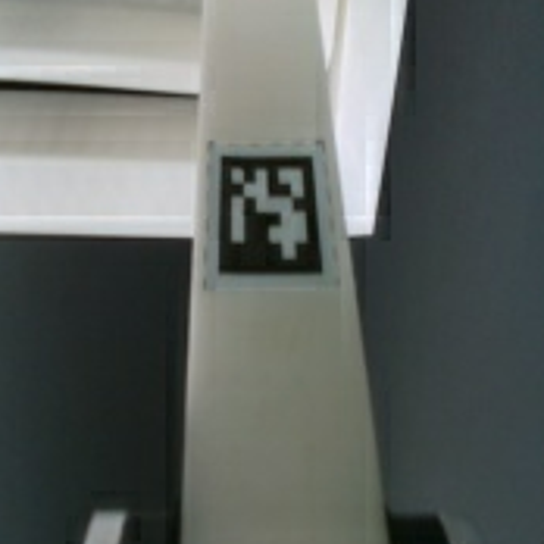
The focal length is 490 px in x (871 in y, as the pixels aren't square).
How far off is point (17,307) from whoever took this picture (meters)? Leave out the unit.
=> 0.249
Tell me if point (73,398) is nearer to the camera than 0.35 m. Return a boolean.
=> True
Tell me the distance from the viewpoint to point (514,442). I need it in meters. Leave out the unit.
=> 0.307
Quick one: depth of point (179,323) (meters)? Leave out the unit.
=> 0.259
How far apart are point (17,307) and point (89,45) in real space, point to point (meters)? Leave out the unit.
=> 0.107
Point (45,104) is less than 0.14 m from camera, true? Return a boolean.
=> False
